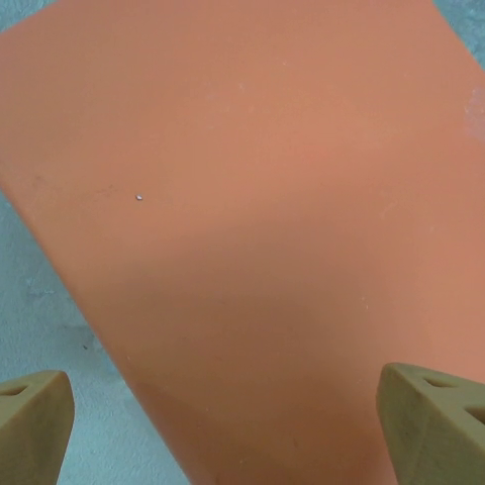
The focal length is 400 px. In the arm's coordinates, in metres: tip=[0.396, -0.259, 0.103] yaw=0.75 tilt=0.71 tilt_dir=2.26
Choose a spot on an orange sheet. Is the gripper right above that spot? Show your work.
Orange sheet: pixel (337, 181)
Going straight down, the gripper lands at: (219, 378)
Offset right in the picture ≈ 0.035 m
Offset up in the picture ≈ 0.056 m
Picture right, in the arm's axes = (cos(yaw), sin(yaw)) = (cos(0.75), sin(0.75)) = (0.732, 0.682)
Picture up, in the arm's axes = (-sin(yaw), cos(yaw)) = (-0.682, 0.732)
Move = offset right × picture right + offset up × picture up = 0.035 × (0.732, 0.682) + 0.056 × (-0.682, 0.732) = (-0.013, 0.065) m
New position = tip + move = (0.396, -0.259) + (-0.013, 0.065) = (0.383, -0.194) m
Length of the move = √((-0.013)² + 0.065²) = 0.066 m
Lined up (within 0.02 m)? 0.066 ≥ 0.02, so no
